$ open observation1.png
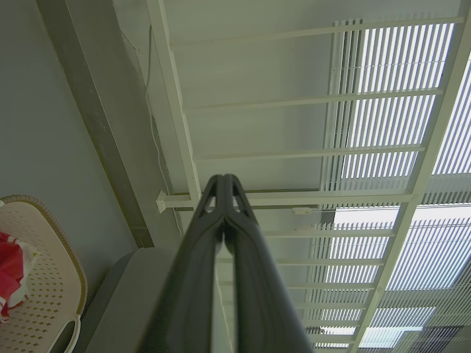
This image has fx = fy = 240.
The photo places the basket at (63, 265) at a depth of 45 cm.
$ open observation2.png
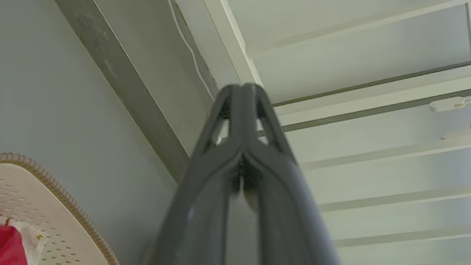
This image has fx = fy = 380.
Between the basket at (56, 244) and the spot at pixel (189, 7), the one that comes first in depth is the basket at (56, 244).
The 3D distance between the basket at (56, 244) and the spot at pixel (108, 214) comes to 22 cm.
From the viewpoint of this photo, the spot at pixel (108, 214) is 75 cm away.
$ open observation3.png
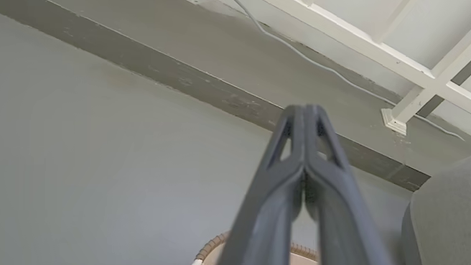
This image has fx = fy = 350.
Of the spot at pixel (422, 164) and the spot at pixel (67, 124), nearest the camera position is the spot at pixel (67, 124).
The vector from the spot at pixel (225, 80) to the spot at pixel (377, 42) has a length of 37 cm.
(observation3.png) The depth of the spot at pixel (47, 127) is 62 cm.
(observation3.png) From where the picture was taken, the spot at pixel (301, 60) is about 96 cm away.
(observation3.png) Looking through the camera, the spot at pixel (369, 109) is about 94 cm away.
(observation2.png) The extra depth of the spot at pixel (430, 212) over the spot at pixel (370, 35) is 22 cm.
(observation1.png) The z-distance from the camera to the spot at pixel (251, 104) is 78 cm.
